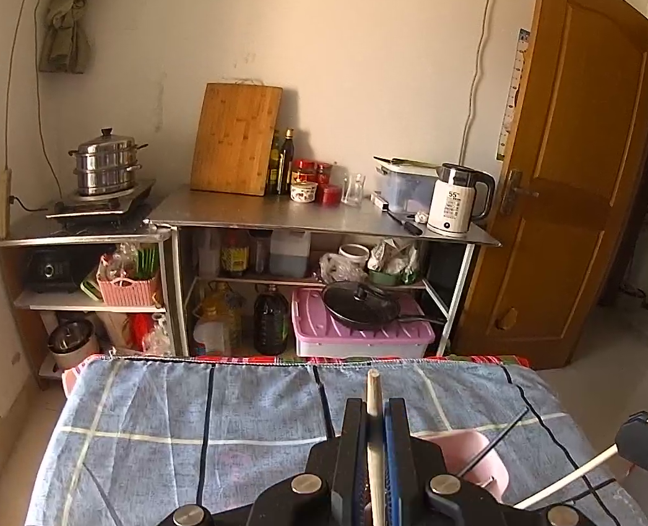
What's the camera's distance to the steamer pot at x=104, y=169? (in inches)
44.4
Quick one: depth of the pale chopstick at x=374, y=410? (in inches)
4.5
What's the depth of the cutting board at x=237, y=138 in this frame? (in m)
1.417
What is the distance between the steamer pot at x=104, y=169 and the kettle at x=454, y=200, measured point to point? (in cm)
119.7
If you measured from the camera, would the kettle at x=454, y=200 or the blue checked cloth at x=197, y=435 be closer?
blue checked cloth
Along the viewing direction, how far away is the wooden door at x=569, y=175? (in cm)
130.6
